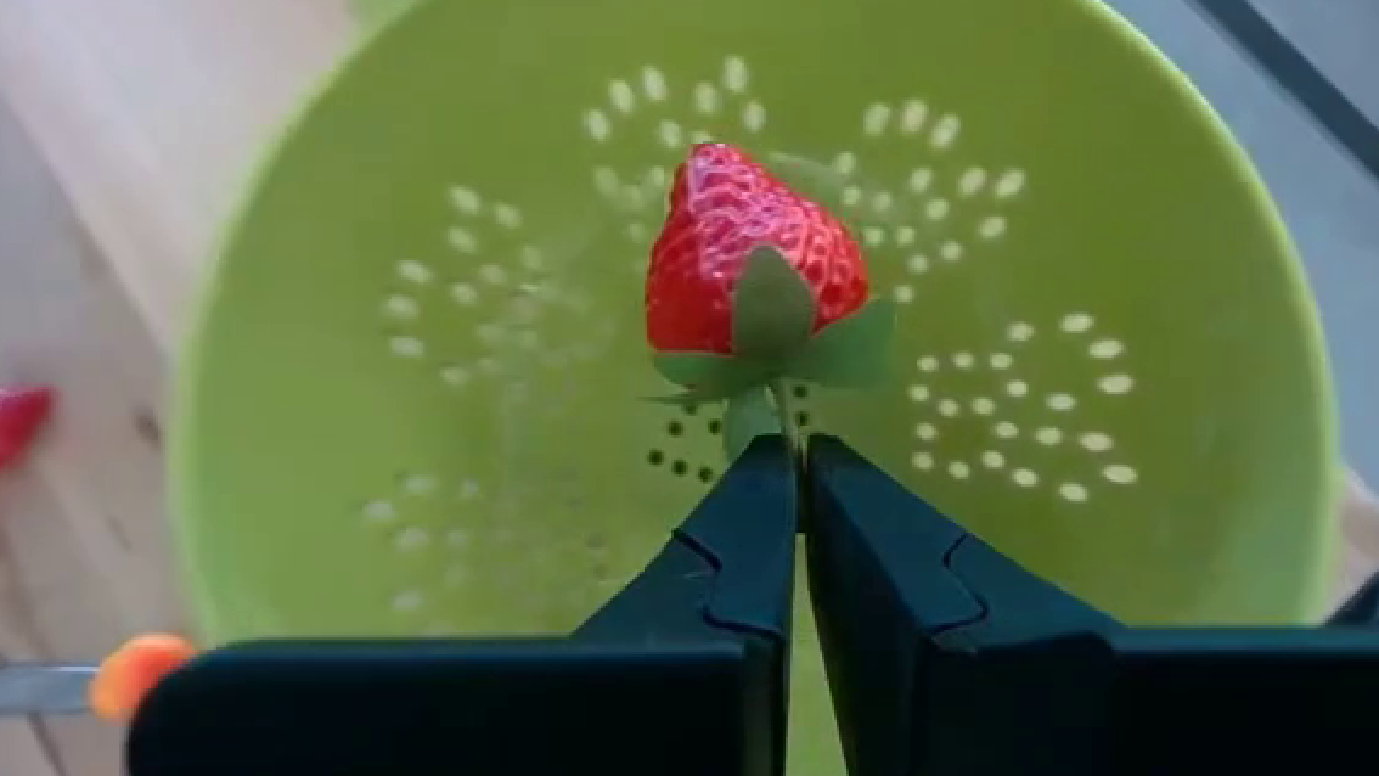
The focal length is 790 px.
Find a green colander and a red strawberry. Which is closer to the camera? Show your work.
Green colander: at (441, 478), depth ~ 13.5 cm
Red strawberry: at (3, 409), depth ~ 29.1 cm
Comparison: 13.5 < 29.1
Answer: green colander
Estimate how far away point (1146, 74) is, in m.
0.116
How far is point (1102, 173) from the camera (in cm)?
12.9
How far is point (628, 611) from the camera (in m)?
0.062
